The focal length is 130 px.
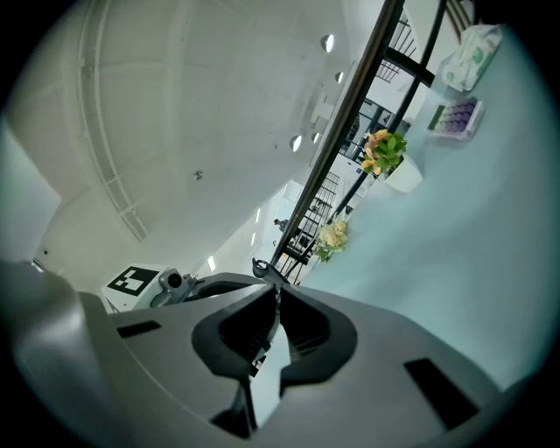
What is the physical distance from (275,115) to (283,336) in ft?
15.72

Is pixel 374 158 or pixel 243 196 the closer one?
pixel 374 158

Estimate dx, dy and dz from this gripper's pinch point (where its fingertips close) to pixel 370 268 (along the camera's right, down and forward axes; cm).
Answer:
(20.4, 5.0, 14.3)

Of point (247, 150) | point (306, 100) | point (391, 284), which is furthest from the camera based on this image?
point (306, 100)

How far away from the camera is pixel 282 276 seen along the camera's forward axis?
100.0 cm

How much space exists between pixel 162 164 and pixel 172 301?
2885 millimetres

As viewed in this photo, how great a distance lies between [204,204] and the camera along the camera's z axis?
280.4 cm

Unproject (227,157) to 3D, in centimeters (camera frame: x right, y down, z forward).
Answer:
(-131.7, -157.7, 291.7)

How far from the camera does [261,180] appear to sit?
3982 millimetres

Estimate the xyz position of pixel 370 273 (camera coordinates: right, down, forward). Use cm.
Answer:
(19.2, 11.2, 24.0)

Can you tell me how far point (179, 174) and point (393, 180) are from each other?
10.199 feet

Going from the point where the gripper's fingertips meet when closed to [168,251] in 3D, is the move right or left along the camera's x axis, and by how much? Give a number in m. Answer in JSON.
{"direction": "left", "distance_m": 2.023}

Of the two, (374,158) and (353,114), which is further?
(353,114)

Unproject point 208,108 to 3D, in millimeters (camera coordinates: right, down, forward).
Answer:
(-1449, -2279, 1963)

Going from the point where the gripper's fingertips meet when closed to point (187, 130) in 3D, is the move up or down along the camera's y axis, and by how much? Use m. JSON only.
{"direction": "up", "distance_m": 1.786}

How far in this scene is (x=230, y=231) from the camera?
2837mm

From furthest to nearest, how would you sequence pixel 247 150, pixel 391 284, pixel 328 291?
pixel 247 150 > pixel 328 291 > pixel 391 284

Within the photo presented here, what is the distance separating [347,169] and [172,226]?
6835mm

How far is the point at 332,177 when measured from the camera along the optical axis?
569.9 centimetres

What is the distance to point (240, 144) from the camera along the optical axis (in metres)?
3.06

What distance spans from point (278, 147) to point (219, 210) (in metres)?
3.12

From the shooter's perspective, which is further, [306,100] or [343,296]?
[306,100]

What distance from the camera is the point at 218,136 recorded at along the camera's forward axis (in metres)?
2.49

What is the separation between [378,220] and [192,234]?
287.5 centimetres

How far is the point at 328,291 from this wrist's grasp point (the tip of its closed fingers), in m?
0.35

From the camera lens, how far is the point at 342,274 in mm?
356

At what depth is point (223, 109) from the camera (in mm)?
2218
